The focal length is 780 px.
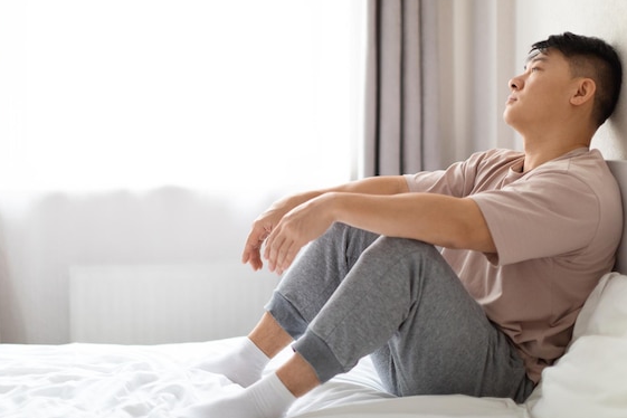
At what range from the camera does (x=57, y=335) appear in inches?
112

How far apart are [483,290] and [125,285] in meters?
1.50

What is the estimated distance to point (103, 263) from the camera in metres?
2.85

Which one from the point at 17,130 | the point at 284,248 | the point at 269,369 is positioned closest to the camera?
the point at 284,248

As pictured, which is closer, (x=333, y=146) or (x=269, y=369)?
(x=269, y=369)

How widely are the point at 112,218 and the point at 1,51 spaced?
27.7 inches

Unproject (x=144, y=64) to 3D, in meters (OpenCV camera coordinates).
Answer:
(-0.61, -0.53, 2.83)

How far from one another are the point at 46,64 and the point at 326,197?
5.16 feet

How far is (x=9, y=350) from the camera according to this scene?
80.9 inches

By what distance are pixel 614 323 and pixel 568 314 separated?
0.65ft

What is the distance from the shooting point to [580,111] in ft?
6.11

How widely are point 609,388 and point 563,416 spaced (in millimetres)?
103

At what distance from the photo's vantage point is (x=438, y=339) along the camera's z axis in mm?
1569

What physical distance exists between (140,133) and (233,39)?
0.49 metres

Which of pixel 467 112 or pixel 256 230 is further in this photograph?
pixel 467 112

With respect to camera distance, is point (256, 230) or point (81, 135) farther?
point (81, 135)

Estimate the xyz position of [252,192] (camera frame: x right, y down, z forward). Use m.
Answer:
(-0.23, -0.06, 2.93)

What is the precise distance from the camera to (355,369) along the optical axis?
1.94 metres

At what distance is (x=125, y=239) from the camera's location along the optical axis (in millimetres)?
2862

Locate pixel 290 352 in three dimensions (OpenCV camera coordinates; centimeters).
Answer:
(-6, 37, 202)

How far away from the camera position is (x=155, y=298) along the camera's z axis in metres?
2.86

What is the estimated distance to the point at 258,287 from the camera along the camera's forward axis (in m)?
2.93

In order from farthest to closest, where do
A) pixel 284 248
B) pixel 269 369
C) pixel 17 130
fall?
1. pixel 17 130
2. pixel 269 369
3. pixel 284 248
